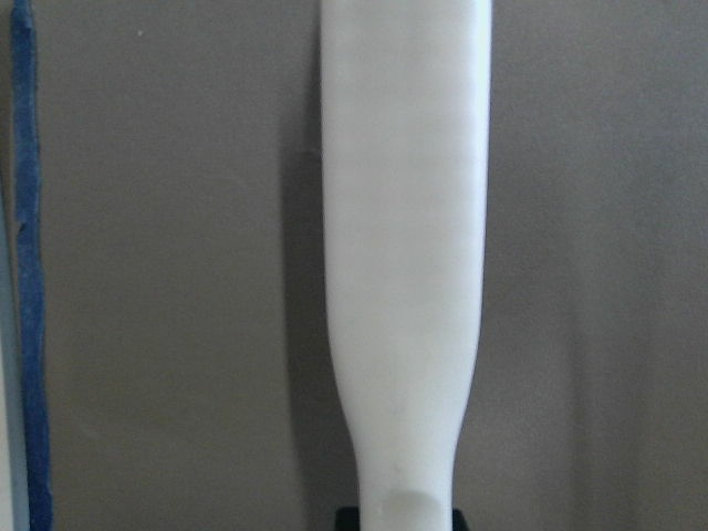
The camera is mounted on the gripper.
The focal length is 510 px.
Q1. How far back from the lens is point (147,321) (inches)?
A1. 7.7 inches

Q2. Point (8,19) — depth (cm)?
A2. 19.1 centimeters

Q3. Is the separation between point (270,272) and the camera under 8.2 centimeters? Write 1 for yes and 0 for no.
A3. 0

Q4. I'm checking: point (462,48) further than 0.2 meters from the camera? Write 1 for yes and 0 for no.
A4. 0

